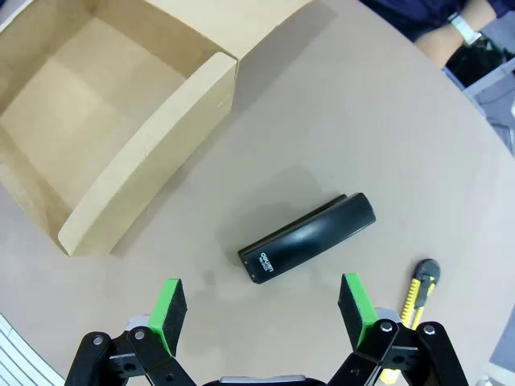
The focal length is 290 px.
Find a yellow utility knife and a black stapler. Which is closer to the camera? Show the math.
Yellow utility knife: pixel (418, 289), depth ≈ 27.0 cm
Black stapler: pixel (309, 239), depth ≈ 22.6 cm
Depths: 22.6 < 27.0
Closer: black stapler
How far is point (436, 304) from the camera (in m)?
0.281
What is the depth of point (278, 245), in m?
0.226
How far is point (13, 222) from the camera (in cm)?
22.6
